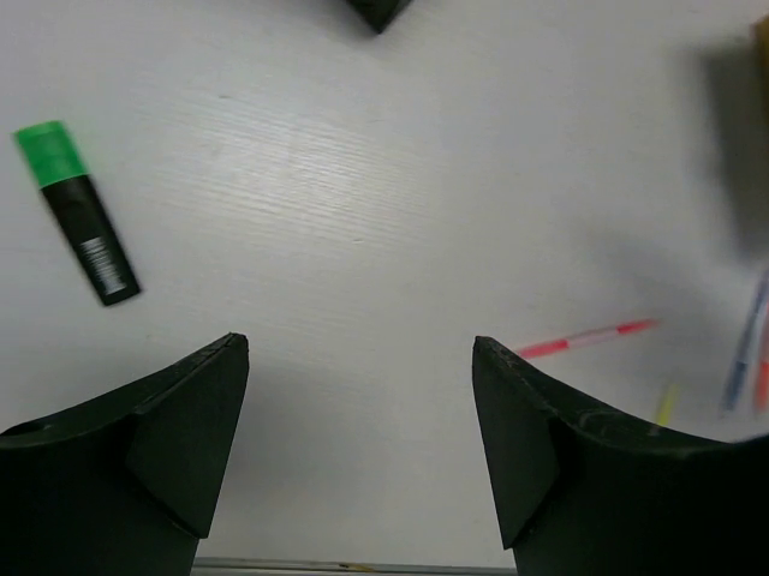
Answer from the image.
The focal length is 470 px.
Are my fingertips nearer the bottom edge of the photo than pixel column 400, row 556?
no

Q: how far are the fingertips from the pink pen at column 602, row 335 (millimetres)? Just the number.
305

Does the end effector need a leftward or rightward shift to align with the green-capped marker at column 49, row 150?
left

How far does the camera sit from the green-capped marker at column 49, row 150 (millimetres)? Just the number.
256

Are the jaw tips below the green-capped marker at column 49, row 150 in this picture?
yes

